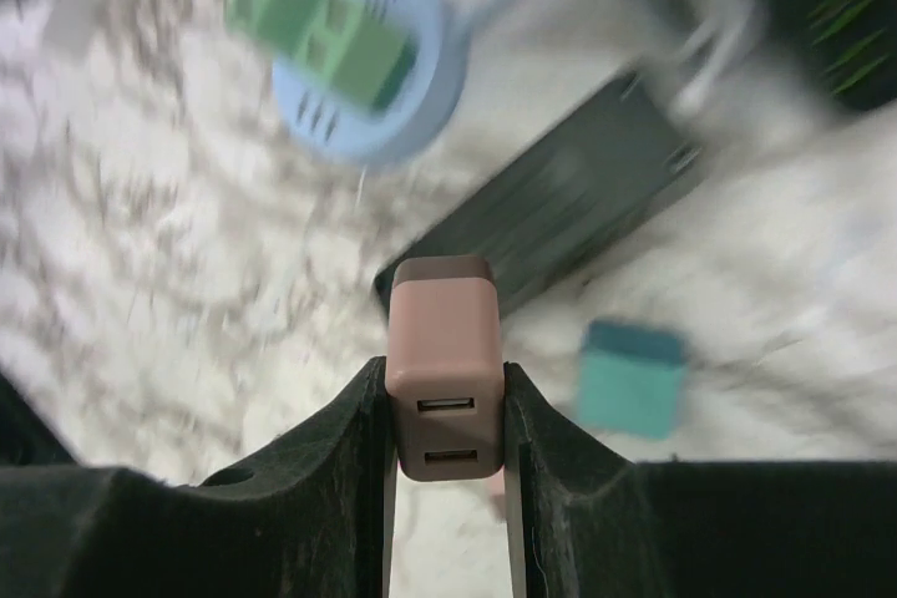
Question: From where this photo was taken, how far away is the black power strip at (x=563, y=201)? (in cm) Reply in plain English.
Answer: The z-distance from the camera to the black power strip at (x=563, y=201) is 22.6cm.

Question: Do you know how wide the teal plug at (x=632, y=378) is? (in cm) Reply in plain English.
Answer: The width of the teal plug at (x=632, y=378) is 4.2cm.

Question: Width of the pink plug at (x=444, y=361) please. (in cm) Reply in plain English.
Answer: The pink plug at (x=444, y=361) is approximately 2.6cm in width.

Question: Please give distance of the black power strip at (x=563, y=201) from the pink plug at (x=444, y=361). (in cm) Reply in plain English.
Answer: The segment joining the black power strip at (x=563, y=201) and the pink plug at (x=444, y=361) has a length of 12.9cm.

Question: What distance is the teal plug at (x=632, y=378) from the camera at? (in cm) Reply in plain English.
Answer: Looking through the camera, the teal plug at (x=632, y=378) is about 22.6cm away.

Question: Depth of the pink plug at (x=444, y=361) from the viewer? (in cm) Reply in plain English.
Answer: Looking through the camera, the pink plug at (x=444, y=361) is about 11.9cm away.

